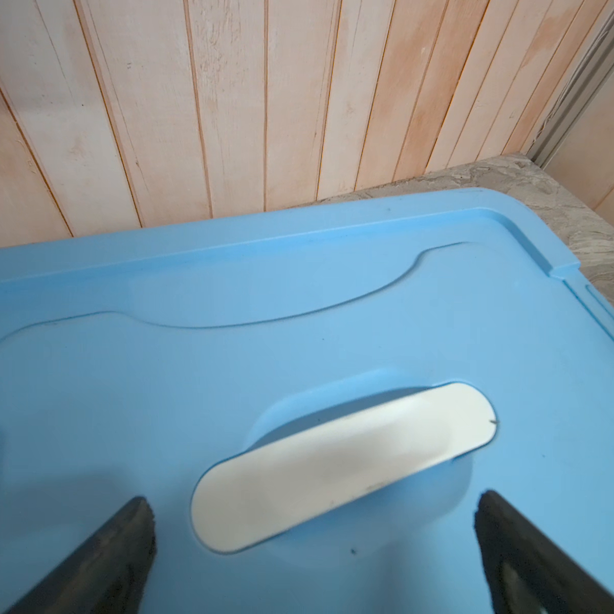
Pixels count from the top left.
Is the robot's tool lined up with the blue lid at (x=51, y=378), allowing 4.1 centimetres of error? Nope
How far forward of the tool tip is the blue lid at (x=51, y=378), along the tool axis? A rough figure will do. Something like 4 centimetres.
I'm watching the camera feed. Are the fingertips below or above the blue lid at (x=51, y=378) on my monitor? In the photo, the fingertips are below the blue lid at (x=51, y=378).
